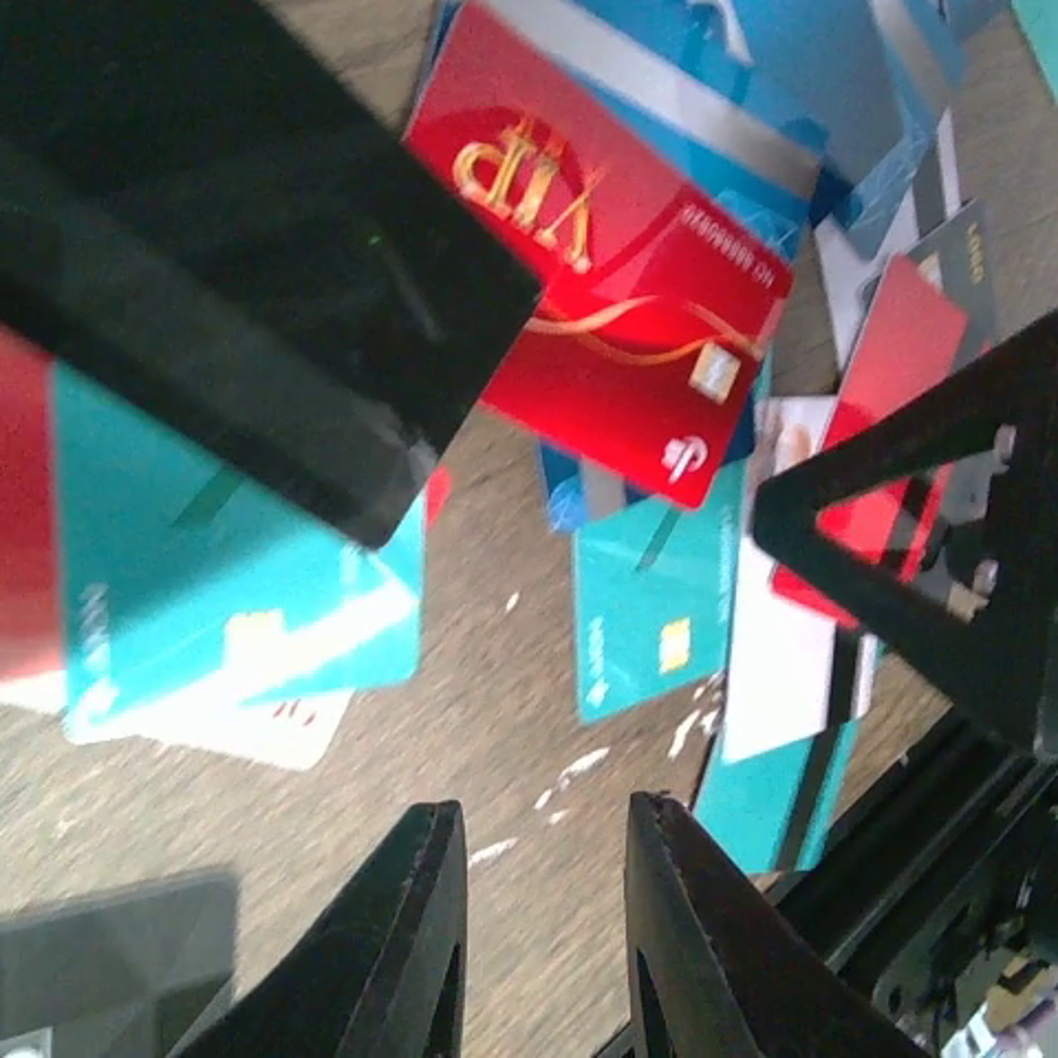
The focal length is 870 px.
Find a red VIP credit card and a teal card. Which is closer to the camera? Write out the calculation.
Red VIP credit card: pixel (633, 362), depth ≈ 16.0 cm
Teal card: pixel (208, 594), depth ≈ 12.6 cm
Comparison: 12.6 < 16.0
Closer: teal card
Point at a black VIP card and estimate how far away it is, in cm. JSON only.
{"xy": [139, 177], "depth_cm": 10.8}
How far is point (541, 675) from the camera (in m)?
0.17
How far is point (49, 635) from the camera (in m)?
0.12
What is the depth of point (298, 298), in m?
0.12
